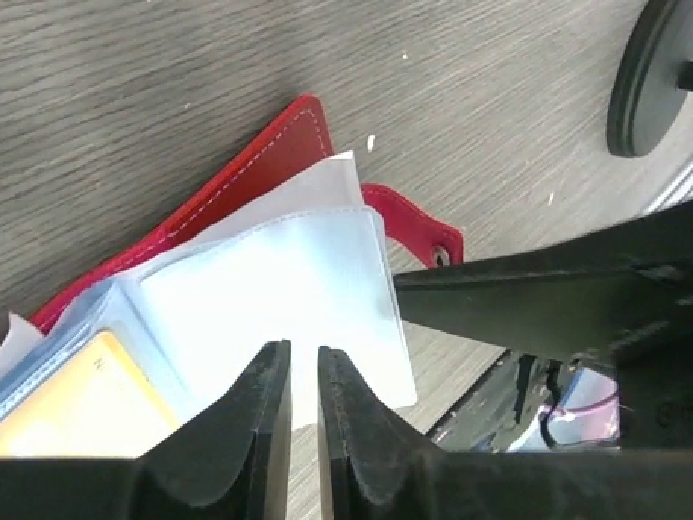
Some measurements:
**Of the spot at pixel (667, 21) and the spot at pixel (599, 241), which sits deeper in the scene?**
spot at pixel (667, 21)

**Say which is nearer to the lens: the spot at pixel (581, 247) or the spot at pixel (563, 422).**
spot at pixel (581, 247)

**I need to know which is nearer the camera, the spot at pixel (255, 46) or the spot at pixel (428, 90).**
spot at pixel (255, 46)

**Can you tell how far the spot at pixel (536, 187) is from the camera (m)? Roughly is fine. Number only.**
0.35

